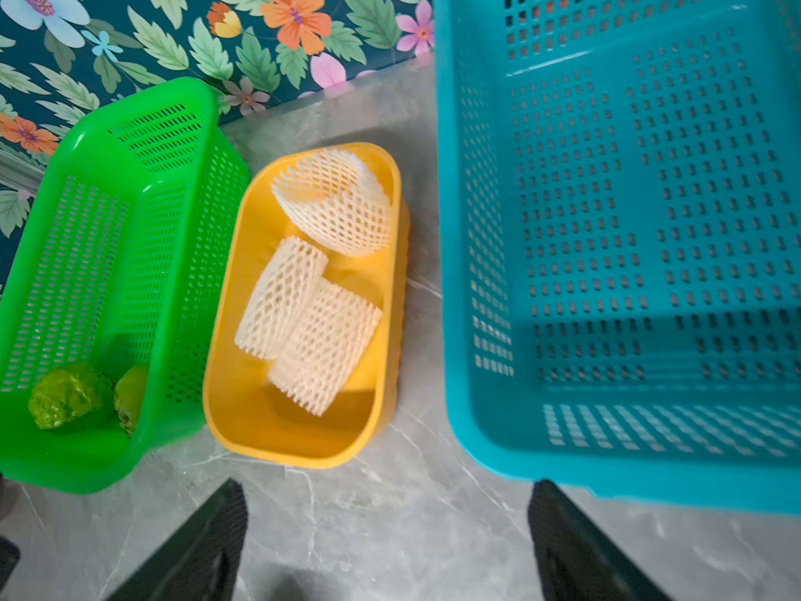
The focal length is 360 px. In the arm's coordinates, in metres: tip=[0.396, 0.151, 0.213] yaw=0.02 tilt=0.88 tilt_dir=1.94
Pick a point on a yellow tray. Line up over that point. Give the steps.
Yellow tray: at (260, 423)
Spot straight below the gripper: (481, 458)
Gap right in the picture: about -0.186 m
Gap up in the picture: about 0.024 m
Picture right, in the arm's axes = (cos(yaw), sin(yaw)) = (cos(0.02), sin(0.02)) = (1.000, 0.020)
Picture up, in the arm's axes = (-sin(yaw), cos(yaw)) = (-0.020, 1.000)
Move = gap right * picture right + gap up * picture up = -0.186 * (1.000, 0.020) + 0.024 * (-0.020, 1.000) = (-0.186, 0.020) m
Target = tip + move = (0.396, 0.151) + (-0.186, 0.020) = (0.210, 0.171) m
Length of the move = sqrt((-0.186)^2 + 0.020^2) = 0.187 m
Already lined up (within 0.02 m)? 0.187 >= 0.02, so no
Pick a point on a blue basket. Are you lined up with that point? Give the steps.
Blue basket: at (655, 120)
Spot straight below the gripper: (481, 458)
Gap right in the picture: about 0.155 m
Gap up in the picture: about 0.232 m
Picture right, in the arm's axes = (cos(yaw), sin(yaw)) = (cos(0.02), sin(0.02)) = (1.000, 0.020)
Picture up, in the arm's axes = (-sin(yaw), cos(yaw)) = (-0.020, 1.000)
Move = gap right * picture right + gap up * picture up = 0.155 * (1.000, 0.020) + 0.232 * (-0.020, 1.000) = (0.150, 0.235) m
Target = tip + move = (0.396, 0.151) + (0.150, 0.235) = (0.546, 0.386) m
Length of the move = sqrt(0.150^2 + 0.235^2) = 0.279 m
Lined up (within 0.02 m)? 0.279 >= 0.02, so no
